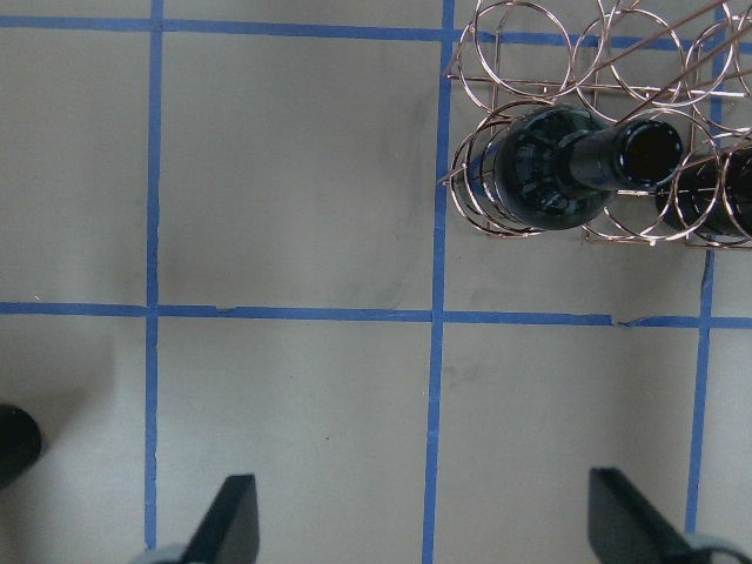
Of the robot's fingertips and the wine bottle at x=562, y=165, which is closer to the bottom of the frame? The robot's fingertips
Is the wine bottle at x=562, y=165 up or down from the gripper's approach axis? Up
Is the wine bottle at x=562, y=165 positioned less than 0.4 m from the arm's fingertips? Yes
